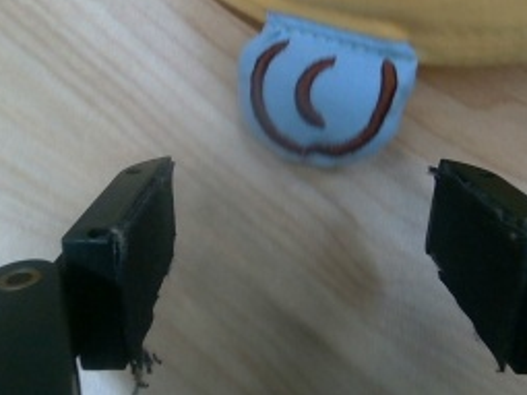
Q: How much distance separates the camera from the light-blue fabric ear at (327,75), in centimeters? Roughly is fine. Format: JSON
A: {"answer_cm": 11}
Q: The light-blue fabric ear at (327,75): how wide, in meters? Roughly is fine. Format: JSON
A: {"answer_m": 0.04}
